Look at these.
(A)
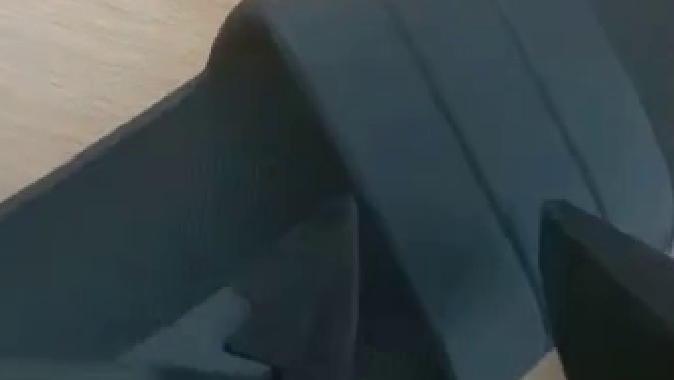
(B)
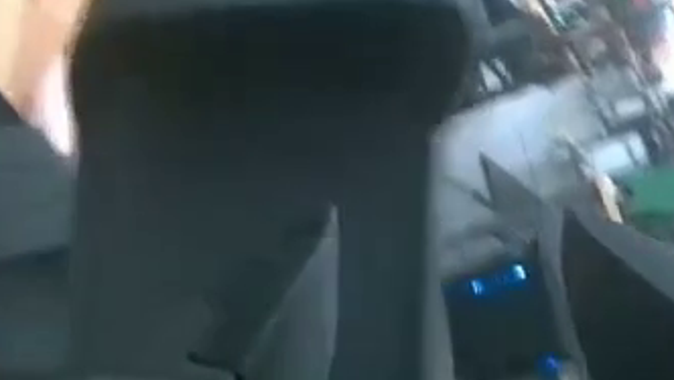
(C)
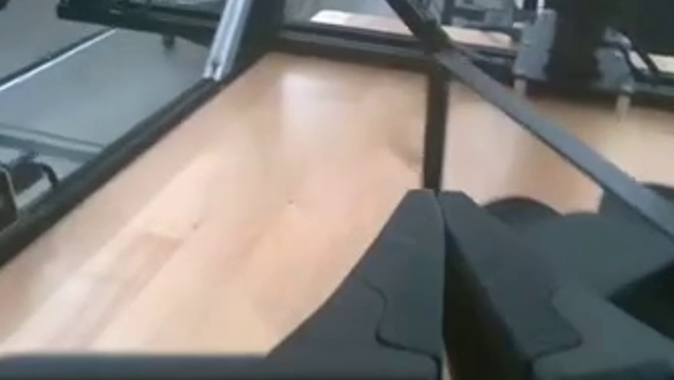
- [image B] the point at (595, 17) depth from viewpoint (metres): 3.83
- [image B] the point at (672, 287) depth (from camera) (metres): 0.07
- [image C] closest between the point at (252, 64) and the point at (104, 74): point at (252, 64)
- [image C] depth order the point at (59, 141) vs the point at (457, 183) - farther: point at (59, 141)
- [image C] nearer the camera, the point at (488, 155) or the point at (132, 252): point at (132, 252)
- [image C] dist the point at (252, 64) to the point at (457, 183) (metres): 0.32
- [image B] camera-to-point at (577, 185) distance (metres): 4.01
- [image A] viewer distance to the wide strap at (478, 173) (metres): 0.12
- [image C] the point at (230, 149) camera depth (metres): 0.57
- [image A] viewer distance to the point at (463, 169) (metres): 0.12
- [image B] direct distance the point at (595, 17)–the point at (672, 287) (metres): 4.20
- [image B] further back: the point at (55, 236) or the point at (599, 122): point at (599, 122)
